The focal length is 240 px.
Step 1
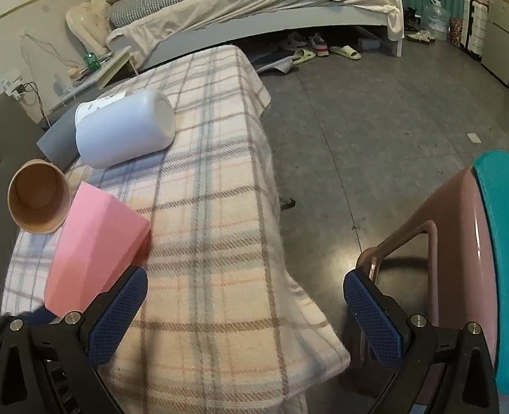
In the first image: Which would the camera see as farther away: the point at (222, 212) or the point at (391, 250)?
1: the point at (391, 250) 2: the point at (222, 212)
1
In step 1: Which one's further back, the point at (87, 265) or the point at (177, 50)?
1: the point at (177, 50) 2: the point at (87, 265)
1
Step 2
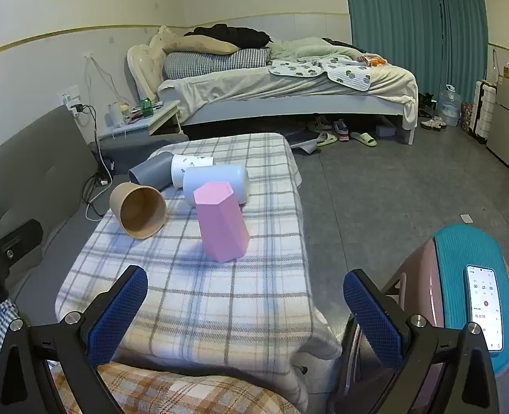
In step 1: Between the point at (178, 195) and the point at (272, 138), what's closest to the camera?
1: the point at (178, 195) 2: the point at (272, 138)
1
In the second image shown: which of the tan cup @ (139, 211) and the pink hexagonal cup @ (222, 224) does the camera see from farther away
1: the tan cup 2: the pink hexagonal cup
1
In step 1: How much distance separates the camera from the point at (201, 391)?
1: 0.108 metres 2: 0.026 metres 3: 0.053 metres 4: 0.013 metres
1
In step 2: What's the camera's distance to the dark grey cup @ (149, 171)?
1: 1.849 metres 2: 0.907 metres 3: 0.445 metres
3
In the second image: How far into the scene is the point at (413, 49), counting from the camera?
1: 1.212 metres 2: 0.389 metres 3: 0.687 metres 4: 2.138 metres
4
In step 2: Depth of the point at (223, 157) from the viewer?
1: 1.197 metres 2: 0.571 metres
2
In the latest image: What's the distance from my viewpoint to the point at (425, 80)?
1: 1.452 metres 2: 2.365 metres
2
